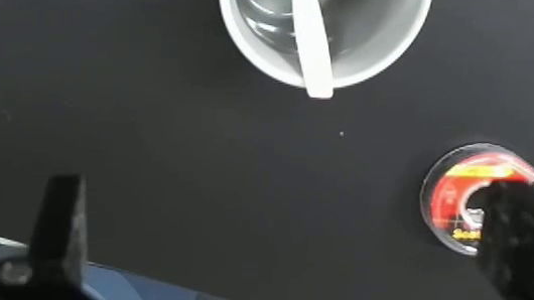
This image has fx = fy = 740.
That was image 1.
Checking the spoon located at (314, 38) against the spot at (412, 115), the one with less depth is the spoon located at (314, 38).
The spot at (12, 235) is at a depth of 46.1 centimetres.
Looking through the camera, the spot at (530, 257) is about 15.1 centimetres away.
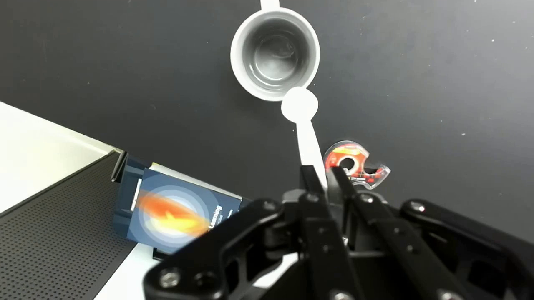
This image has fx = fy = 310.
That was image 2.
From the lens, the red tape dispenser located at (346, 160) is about 44.3 centimetres away.
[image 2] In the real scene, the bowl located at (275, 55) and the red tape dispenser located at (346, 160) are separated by 17.8 centimetres, point to point.
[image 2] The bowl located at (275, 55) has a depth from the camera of 40.8 centimetres.
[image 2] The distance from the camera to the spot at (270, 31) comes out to 38.4 centimetres.
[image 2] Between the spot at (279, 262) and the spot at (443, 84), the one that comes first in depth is the spot at (279, 262).
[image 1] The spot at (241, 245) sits 47.7 centimetres from the camera.
